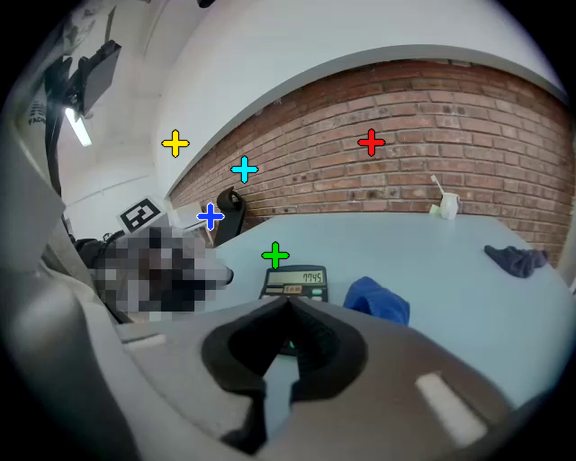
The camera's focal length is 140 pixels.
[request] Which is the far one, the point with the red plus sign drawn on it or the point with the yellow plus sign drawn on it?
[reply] It's the point with the yellow plus sign drawn on it.
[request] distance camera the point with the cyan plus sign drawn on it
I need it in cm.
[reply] The depth is 96.9 cm.
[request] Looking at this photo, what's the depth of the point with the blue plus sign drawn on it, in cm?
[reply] Depth: 162.2 cm.
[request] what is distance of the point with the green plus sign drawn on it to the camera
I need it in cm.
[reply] Somewhere near 43.0 cm.
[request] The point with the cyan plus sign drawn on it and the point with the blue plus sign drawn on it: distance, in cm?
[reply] Around 99.0 cm.
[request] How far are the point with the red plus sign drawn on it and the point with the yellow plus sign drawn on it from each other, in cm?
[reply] Approximately 211.1 cm.
